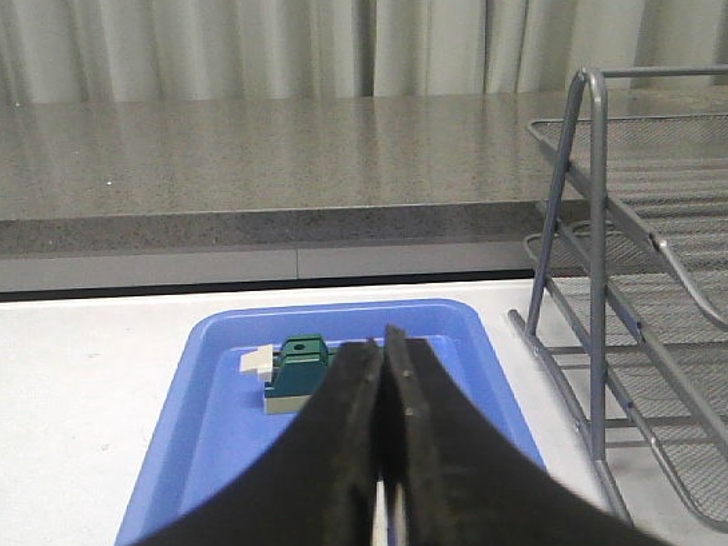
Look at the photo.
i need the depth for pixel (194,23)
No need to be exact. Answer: 117 cm
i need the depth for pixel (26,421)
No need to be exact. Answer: 54 cm
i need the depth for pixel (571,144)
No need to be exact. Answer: 49 cm
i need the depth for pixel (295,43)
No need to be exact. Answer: 121 cm
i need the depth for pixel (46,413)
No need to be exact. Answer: 55 cm
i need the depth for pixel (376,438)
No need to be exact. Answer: 10 cm
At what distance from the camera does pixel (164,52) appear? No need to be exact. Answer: 124 cm
